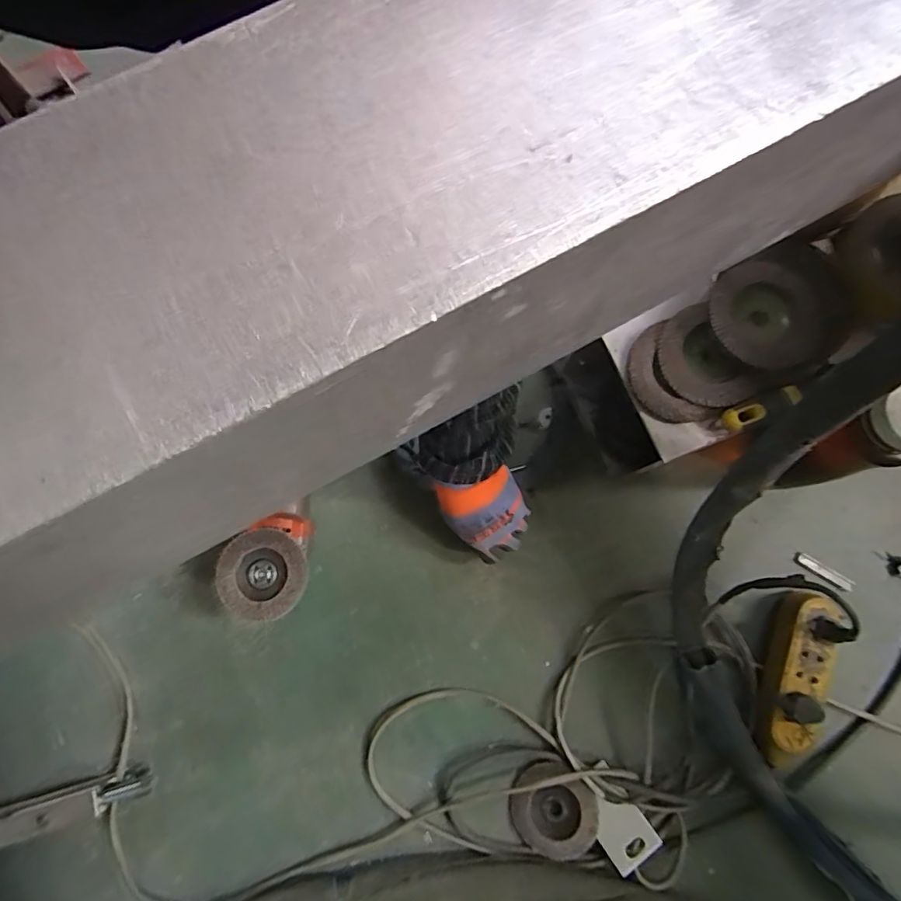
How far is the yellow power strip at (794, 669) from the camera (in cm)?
59.2
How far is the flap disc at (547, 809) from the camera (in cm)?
58.6
